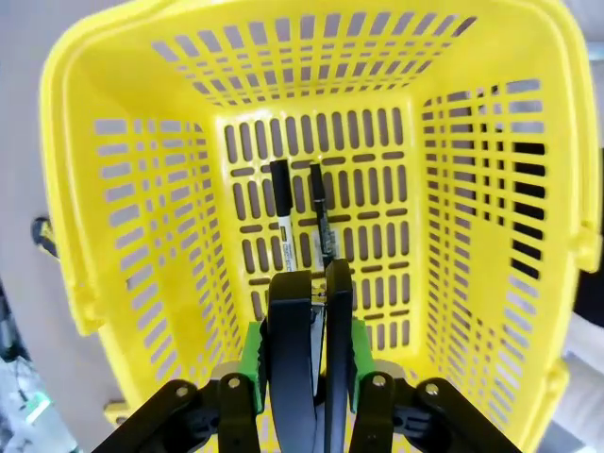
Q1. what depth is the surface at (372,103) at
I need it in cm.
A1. It's roughly 28.9 cm from the lens.

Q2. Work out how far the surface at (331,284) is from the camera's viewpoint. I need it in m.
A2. It's roughly 0.125 m from the lens.

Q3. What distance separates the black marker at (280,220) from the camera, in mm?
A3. Around 304 mm.

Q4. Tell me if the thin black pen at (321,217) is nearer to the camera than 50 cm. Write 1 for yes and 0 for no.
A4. 1

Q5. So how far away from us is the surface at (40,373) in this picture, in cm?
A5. I'd estimate 37.6 cm.

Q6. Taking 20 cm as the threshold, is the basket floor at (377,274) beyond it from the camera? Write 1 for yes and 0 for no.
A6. 1

